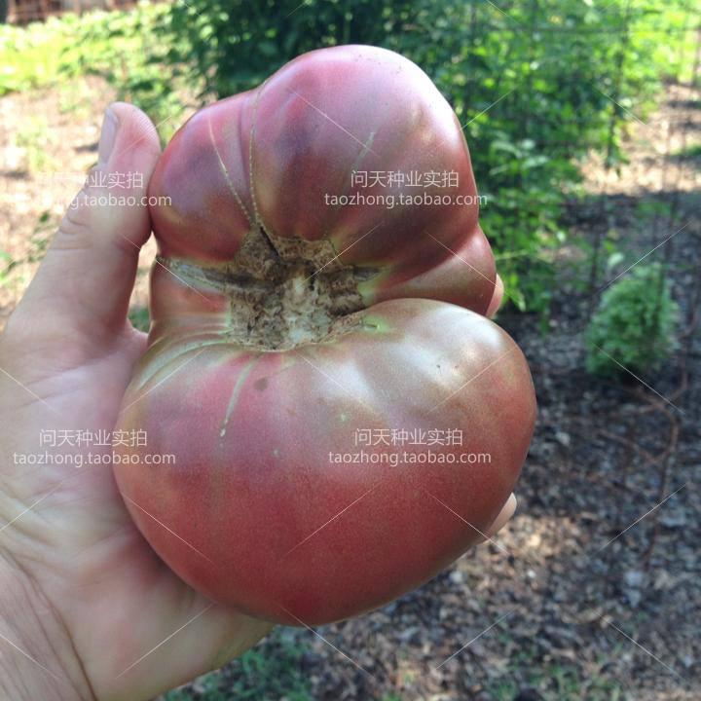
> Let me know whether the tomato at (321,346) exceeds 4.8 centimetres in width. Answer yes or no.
Yes.
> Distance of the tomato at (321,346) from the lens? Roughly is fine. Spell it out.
Thirty-one centimetres.
